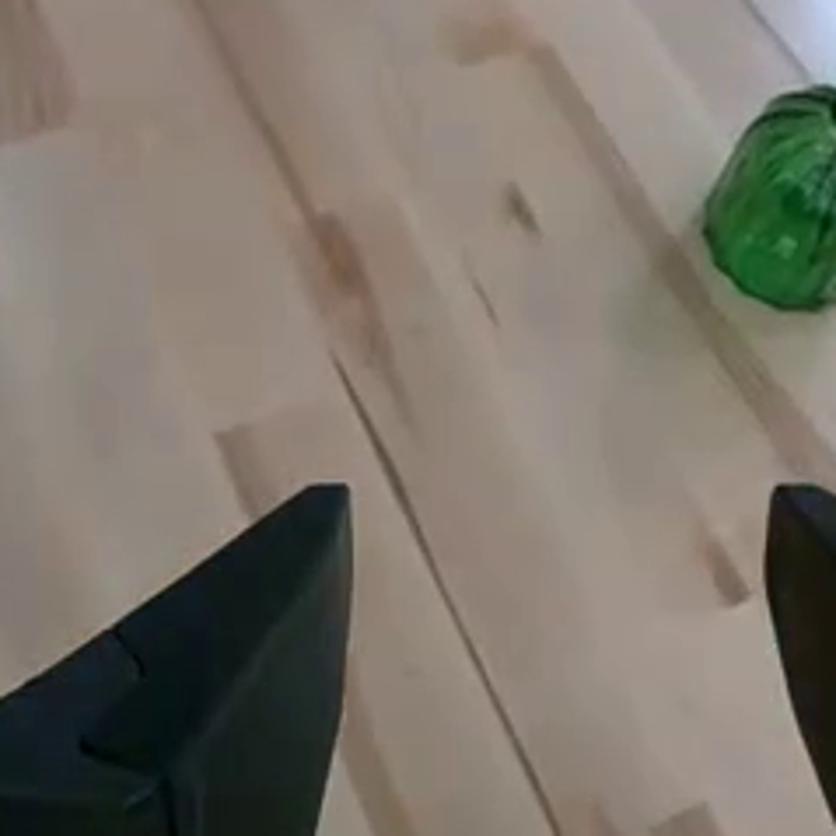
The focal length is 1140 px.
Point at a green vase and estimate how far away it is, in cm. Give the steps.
Location: (816, 197)
Edge pixels: (805, 311), (821, 87)
Span in the image = √((821 - 805)² + (311 - 87)²) = 225 px
Actual span ≈ 7.5 cm
Depth = focal length × actual span / span in the image = 1140 × 7.5 / 225 = 38.0 cm
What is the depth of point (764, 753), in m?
0.324
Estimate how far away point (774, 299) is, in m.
0.398
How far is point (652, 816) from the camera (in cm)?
31.1
